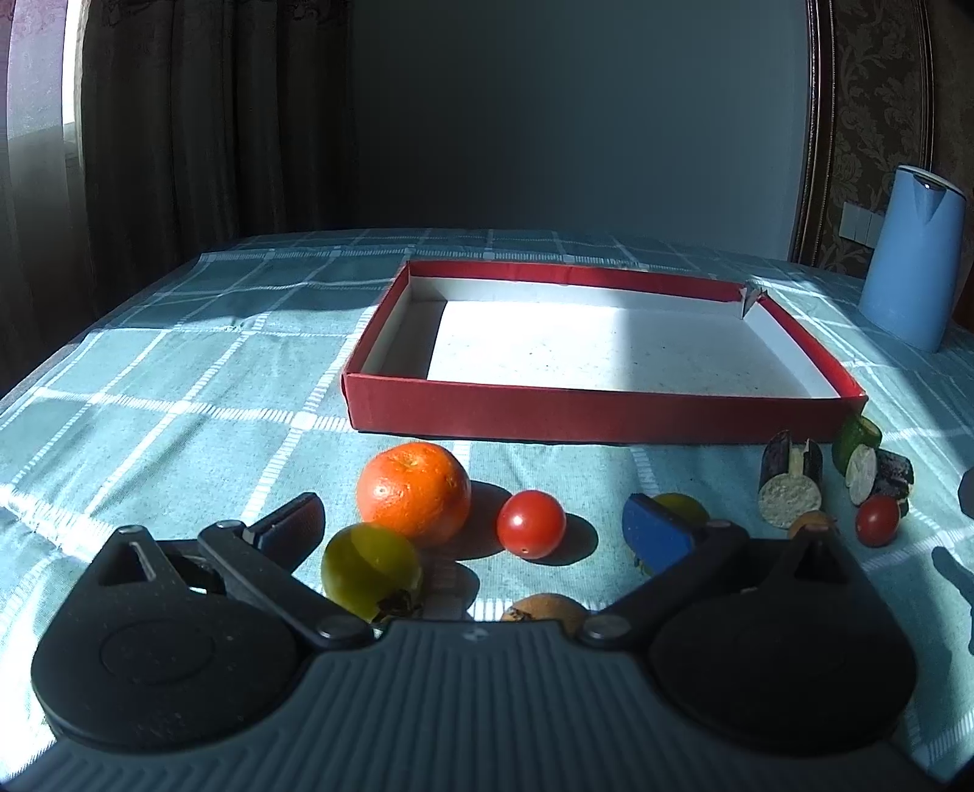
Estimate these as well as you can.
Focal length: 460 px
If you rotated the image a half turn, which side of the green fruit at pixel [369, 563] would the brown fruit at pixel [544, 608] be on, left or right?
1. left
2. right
1
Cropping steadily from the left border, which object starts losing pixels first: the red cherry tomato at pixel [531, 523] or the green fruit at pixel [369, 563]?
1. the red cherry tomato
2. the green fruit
2
